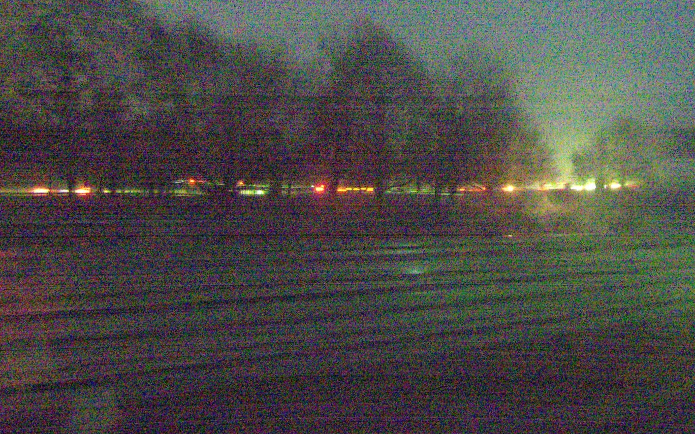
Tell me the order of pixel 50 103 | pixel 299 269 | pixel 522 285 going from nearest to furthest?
pixel 299 269
pixel 522 285
pixel 50 103

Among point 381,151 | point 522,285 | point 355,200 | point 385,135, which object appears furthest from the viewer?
point 355,200

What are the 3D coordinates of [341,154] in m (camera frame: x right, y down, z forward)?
(-0.30, -3.40, 28.02)

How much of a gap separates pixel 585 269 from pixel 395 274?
183cm

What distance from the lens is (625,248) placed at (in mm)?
4092

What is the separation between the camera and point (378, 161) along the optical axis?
3903 centimetres

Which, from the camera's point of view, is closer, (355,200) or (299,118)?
(299,118)

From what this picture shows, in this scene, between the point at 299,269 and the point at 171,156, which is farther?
the point at 171,156

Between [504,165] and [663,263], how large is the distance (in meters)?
26.4

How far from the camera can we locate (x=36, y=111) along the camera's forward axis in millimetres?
25849

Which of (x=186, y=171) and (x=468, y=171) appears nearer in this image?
(x=186, y=171)

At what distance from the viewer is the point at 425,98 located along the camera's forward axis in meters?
31.9

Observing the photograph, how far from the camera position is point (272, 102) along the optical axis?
23.5m

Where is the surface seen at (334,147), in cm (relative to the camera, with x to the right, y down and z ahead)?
(-63, -330, 2499)

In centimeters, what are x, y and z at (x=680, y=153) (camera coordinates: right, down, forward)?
(2937, -543, 4154)

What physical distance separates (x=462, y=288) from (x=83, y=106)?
81.4ft

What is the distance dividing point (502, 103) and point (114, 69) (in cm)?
2184

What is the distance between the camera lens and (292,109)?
24055mm

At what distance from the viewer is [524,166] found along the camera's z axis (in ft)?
95.9

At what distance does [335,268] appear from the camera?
2933 mm

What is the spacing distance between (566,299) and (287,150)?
20567 millimetres

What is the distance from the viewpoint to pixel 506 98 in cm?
3222

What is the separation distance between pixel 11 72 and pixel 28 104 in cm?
178
